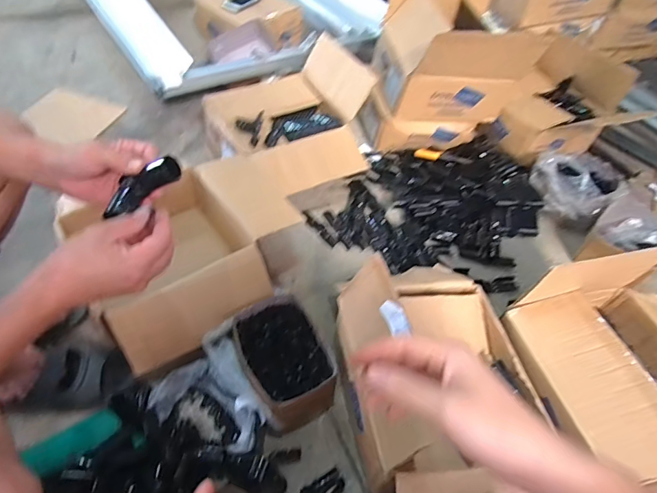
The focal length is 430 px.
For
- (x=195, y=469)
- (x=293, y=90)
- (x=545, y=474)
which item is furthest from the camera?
(x=293, y=90)

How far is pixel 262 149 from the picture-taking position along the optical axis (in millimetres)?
1078

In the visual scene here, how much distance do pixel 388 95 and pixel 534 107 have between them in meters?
0.399

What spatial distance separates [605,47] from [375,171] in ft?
3.274

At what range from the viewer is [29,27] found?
1.551 m

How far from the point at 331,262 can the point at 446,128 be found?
57.3 cm

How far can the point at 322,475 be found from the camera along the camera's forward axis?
0.736 meters

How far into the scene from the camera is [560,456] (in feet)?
0.999

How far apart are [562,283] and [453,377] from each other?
589 millimetres

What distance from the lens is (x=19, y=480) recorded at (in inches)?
15.86

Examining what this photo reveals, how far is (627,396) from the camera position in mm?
726

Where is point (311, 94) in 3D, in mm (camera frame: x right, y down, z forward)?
(-53, -441, 1253)

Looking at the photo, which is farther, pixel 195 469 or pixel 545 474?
pixel 195 469

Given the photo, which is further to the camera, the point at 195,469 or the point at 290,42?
the point at 290,42

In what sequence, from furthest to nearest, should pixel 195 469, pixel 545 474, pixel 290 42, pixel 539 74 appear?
pixel 290 42
pixel 539 74
pixel 195 469
pixel 545 474

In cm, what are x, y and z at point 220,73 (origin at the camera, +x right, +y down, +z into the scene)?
(-32.3, -51.5, 125.7)

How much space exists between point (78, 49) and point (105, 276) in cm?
146.3

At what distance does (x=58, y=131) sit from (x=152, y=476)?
0.958 meters

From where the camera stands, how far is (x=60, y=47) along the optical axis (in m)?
1.478

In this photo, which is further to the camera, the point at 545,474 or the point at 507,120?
the point at 507,120

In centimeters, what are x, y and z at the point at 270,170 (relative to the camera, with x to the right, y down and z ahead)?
(-13.9, -18.1, 101.6)

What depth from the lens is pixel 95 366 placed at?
0.744 meters

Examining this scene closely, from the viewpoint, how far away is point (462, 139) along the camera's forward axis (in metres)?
1.330
